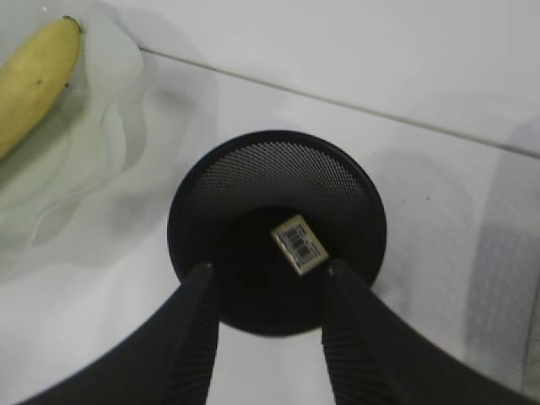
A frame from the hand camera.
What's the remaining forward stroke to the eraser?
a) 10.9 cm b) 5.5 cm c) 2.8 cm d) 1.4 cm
a
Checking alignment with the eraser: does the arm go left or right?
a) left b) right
b
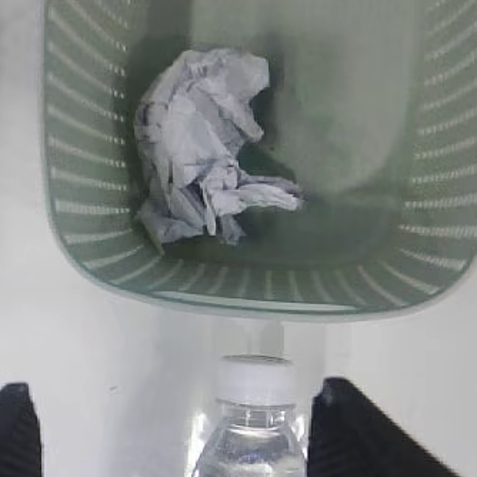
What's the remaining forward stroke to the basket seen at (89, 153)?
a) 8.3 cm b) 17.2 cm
b
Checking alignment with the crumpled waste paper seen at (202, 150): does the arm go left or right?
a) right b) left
a
